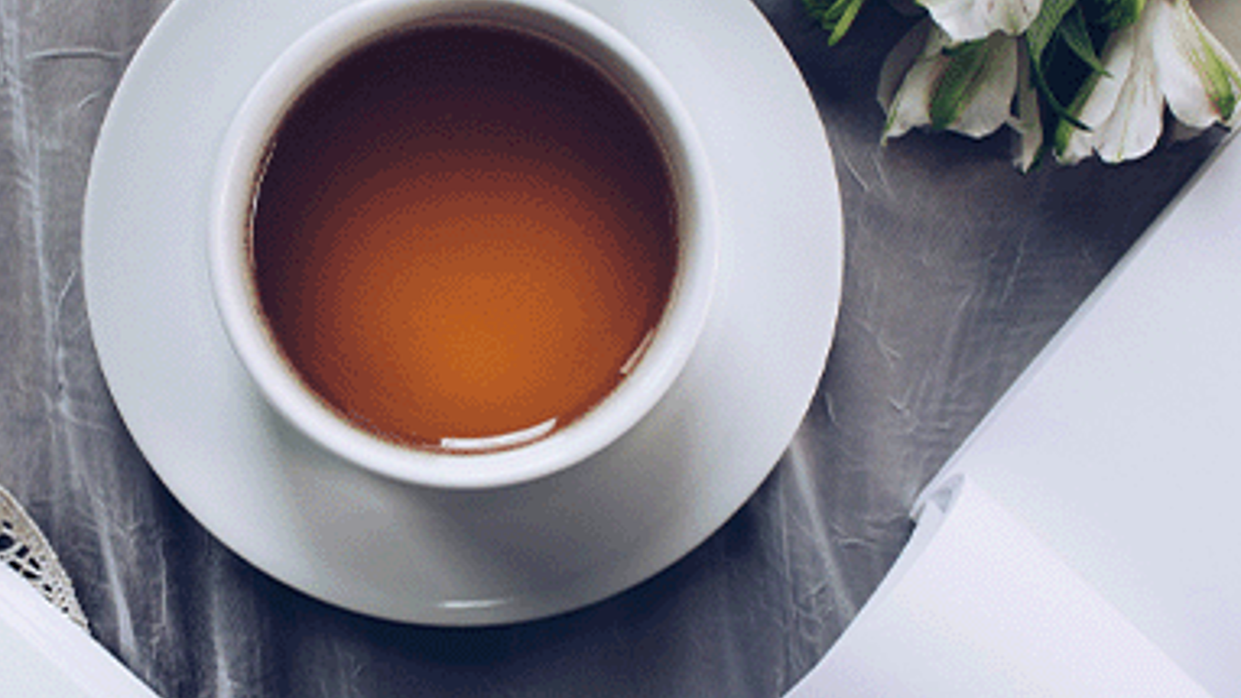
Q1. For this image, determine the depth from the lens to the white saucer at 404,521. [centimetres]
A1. 34.3 cm

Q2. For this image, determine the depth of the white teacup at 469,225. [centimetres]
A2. 35.0 cm

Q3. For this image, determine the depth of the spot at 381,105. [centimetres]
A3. 34.3 cm

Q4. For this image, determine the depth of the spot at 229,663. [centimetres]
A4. 36.7 cm

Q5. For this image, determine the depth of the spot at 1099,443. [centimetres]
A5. 36.4 cm

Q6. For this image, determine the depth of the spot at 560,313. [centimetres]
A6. 35.1 cm

